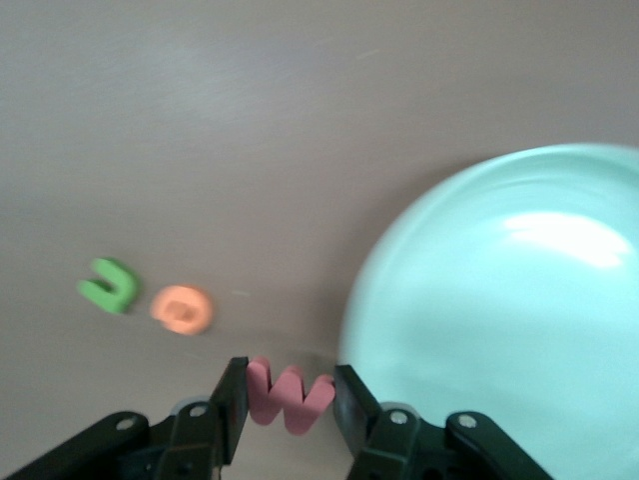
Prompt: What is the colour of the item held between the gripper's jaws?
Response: Pink

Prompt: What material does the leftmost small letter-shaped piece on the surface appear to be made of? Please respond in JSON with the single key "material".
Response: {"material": "plastic or foam"}

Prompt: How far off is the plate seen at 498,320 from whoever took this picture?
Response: approx. 20 cm

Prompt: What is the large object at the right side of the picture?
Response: A round bowl or plate

